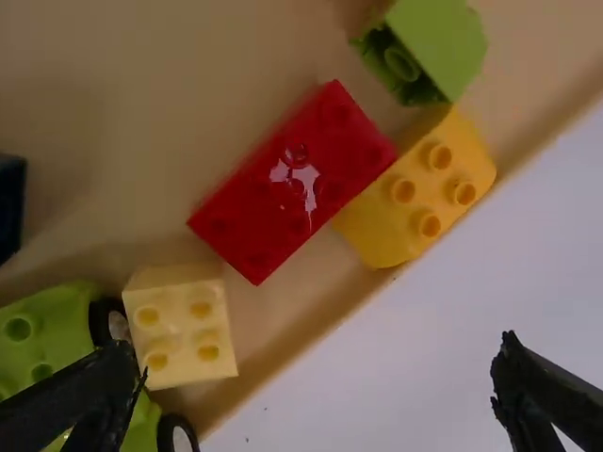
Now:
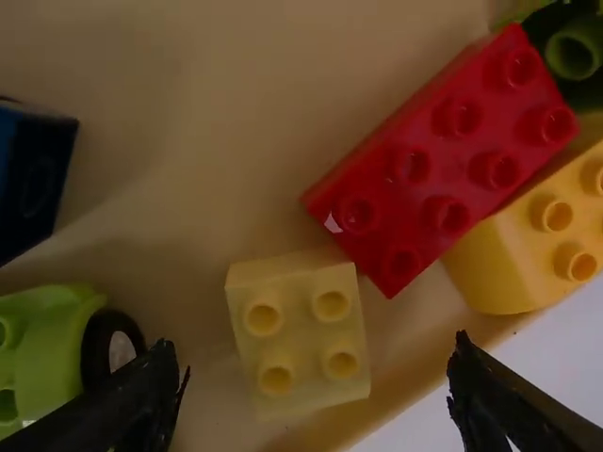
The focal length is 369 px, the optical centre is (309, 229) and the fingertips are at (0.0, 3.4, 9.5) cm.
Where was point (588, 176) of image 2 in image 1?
[424, 157]
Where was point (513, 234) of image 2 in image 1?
[380, 203]
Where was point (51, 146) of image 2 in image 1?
[5, 188]
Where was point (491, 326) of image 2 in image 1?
[378, 276]
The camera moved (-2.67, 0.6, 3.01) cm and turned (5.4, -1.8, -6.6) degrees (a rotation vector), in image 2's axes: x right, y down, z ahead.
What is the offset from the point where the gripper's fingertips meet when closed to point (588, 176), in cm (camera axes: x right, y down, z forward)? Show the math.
In image 1: (424, 157)
Lens distortion: small
With the camera's turn undone = (424, 157) rotated by (-5.4, 1.8, 6.6) degrees = (441, 206)
Disparity in x = 441 − 588 = -147 px
Pixels from centre = 441 − 309 = 132 px
Depth = (focal length × move right − pixels from centre × move ahead) / disparity = (369 × (-2.67) − 132 × 3.01) / (-147) = (-985.23 − 397.32) / (-147) = -1382.55 / (-147) = 9.4 cm
Right of the camera = (x − centre x) × depth / focal length = (588 − 309) × 9.4 / 369 = 7.1 cm
Down from the camera = (y − centre y) × depth / focal length = (176 − 229) × 9.4 / 369 = -1.4 cm
From the fingertips = (right, down, depth) − fingertips = (7.1, -1.4, 9.4) − (0.0, 3.4, 9.5) = (7.1, -4.8, -0.1) cm
Would closing now pinch that exact spot? no
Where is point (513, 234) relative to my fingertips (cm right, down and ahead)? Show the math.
In image 1: (380, 203)
Lens distortion: small
With the camera's turn undone = (380, 203) rotated by (-5.4, 1.8, 6.6) degrees = (393, 247)
Disparity in x = 393 − 513 = -120 px
Pixels from centre = 393 − 309 = 84 px
Depth = (focal length × move right − pixels from centre × move ahead) / disparity = (369 × (-2.67) − 84 × 3.01) / (-120) = (-985.23 − 252.84) / (-120) = -1238.07 / (-120) = 10.3 cm
Right of the camera = (x − centre x) × depth / focal length = (513 − 309) × 10.3 / 369 = 5.7 cm
Down from the camera = (y − centre y) × depth / focal length = (234 − 229) × 10.3 / 369 = 0.1 cm
From the fingertips = (right, down, depth) − fingertips = (5.7, 0.1, 10.3) − (0.0, 3.4, 9.5) = (5.7, -3.3, 0.8) cm
Would closing now pinch that exact spot? no
